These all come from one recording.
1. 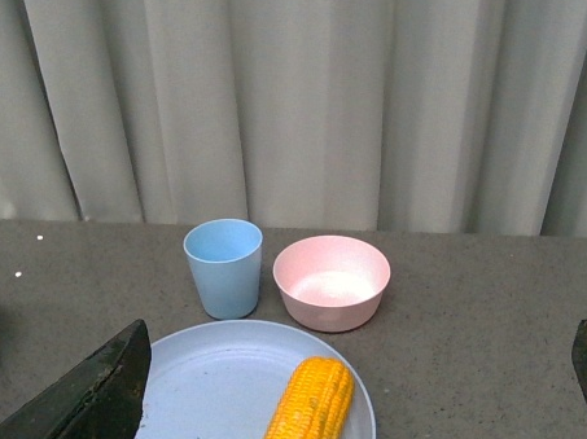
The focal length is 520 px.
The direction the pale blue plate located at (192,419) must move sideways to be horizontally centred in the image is right.
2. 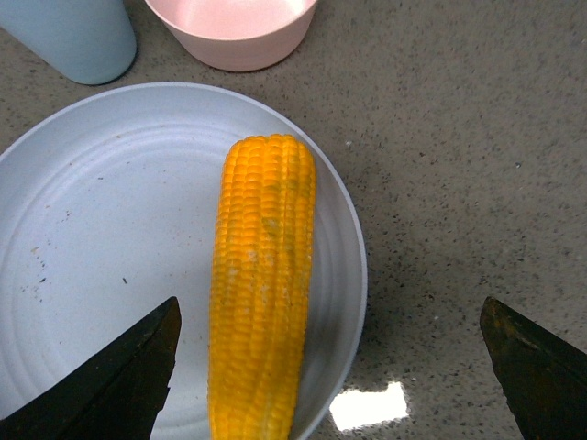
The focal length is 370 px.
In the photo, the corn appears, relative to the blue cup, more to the right.
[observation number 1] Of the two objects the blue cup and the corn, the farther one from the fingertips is the blue cup.
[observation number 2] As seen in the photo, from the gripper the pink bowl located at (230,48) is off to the left.
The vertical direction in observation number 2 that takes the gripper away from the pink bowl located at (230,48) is down.
